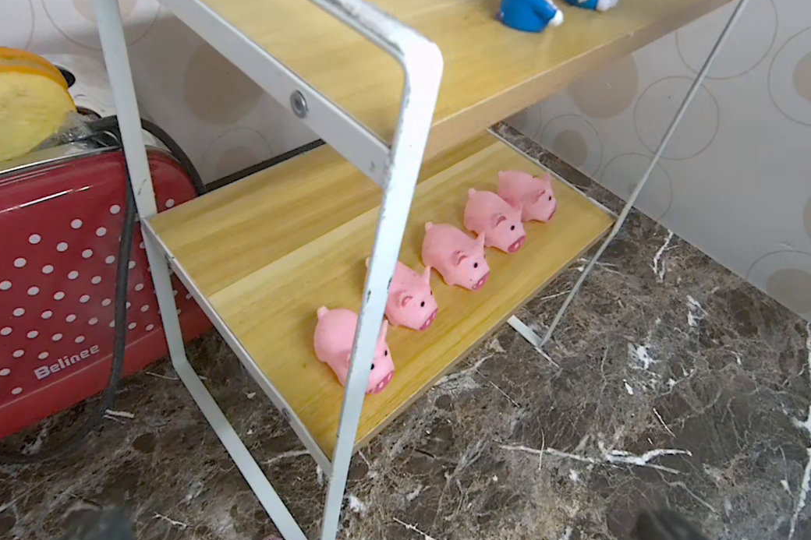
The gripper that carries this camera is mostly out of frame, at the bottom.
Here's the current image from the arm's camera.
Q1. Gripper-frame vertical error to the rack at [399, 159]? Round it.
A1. Up 5 cm.

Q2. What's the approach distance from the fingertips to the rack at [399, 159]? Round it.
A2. 6 cm.

